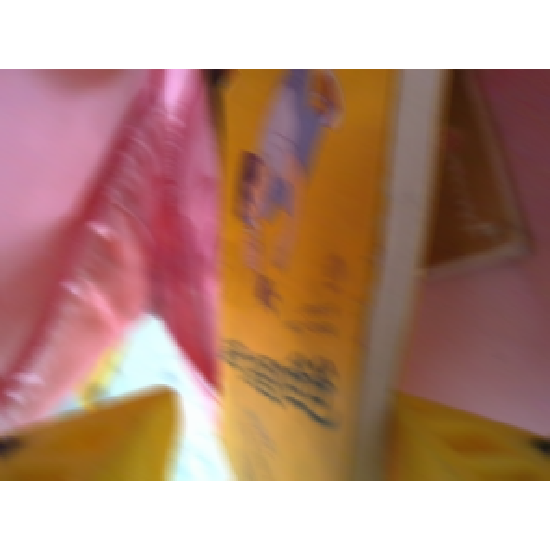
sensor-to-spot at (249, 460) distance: 14.2 cm
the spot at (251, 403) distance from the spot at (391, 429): 7.1 cm
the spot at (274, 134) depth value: 11.1 cm
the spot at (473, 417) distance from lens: 7.4 cm
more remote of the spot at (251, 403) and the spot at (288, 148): the spot at (251, 403)
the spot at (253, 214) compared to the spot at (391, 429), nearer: the spot at (391, 429)
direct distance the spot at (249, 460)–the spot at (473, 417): 9.9 cm
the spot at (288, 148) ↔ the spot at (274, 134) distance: 1.2 cm
